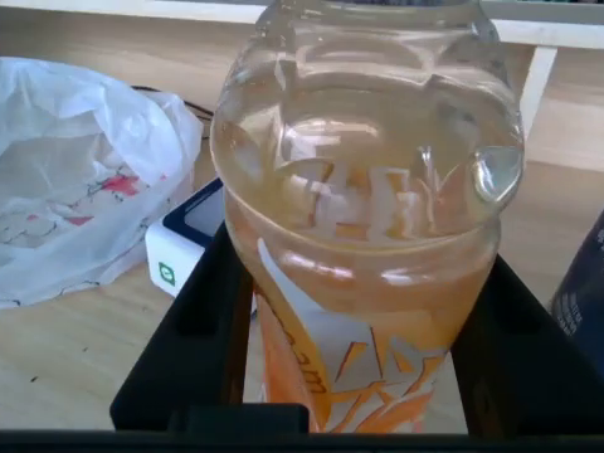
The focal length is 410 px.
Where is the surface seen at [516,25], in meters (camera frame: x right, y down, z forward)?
(0.182, -0.171, 0.345)

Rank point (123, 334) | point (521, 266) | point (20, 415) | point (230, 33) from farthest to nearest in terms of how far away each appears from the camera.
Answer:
1. point (230, 33)
2. point (521, 266)
3. point (123, 334)
4. point (20, 415)

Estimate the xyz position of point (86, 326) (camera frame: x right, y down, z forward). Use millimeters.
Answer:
(-163, 76, 313)

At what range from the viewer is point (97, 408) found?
0.858 ft

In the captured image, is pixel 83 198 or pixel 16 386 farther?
pixel 83 198

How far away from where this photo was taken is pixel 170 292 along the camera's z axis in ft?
1.074

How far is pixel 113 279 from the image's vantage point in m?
0.348

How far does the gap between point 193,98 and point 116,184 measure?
23.8 cm

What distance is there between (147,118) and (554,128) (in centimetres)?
49.0

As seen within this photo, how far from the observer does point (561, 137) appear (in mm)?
500

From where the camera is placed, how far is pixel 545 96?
0.481m

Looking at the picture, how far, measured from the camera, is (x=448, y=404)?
25.1 centimetres

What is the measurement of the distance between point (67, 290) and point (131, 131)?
22.6cm

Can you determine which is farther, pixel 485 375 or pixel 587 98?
pixel 587 98

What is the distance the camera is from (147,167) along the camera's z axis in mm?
476

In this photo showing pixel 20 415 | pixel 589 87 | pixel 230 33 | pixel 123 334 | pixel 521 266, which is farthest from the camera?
pixel 230 33

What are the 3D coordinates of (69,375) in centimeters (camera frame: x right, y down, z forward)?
(-15.8, 10.1, 28.2)

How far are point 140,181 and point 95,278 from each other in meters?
0.176

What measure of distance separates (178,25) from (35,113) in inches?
9.06

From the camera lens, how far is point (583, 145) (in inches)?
19.47

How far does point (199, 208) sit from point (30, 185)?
27.6 centimetres

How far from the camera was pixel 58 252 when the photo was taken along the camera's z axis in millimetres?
334

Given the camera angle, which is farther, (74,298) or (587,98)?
(587,98)
